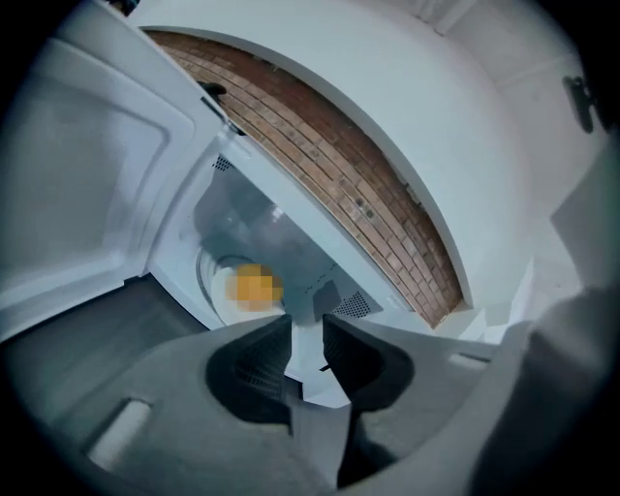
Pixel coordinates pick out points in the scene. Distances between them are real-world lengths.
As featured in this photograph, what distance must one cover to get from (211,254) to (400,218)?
0.764 metres

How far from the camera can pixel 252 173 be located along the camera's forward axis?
0.133 metres

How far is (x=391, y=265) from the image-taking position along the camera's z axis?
695mm

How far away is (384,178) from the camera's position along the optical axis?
602 mm

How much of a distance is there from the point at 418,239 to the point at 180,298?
92.2cm

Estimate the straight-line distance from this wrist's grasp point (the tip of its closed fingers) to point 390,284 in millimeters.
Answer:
118

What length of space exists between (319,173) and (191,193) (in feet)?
1.786

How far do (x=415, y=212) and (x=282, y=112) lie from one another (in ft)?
2.622

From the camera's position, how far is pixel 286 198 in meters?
0.140

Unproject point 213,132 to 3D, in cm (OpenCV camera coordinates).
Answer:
(-9.0, -10.5, 10.2)

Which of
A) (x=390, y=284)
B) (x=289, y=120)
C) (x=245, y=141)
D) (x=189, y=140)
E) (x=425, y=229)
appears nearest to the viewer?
(x=189, y=140)

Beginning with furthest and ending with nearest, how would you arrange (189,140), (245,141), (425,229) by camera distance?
(425,229) > (245,141) > (189,140)

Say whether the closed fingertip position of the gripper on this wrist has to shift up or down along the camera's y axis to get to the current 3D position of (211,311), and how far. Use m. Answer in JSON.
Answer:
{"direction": "down", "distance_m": 0.045}

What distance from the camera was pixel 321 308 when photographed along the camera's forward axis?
0.300 meters

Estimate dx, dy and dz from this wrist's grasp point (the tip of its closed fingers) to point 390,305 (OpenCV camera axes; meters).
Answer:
(0.106, 0.033, 0.069)

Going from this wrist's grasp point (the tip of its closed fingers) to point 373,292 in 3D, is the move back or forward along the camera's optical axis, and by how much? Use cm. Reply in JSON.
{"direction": "forward", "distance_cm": 6.3}

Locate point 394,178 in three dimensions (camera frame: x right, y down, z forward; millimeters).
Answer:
(407, -309, 602)

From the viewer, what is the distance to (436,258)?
2.291 ft

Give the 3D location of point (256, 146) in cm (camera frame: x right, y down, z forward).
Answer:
(-5.3, -9.8, 12.6)

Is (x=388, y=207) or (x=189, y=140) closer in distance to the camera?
(x=189, y=140)

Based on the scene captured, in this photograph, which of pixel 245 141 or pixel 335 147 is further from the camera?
pixel 335 147

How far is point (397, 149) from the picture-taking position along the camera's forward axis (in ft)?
1.500

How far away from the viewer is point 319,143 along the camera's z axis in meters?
0.563

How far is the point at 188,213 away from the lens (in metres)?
0.158

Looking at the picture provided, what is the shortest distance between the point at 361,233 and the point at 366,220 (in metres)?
0.067

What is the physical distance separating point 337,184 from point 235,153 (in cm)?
54.4
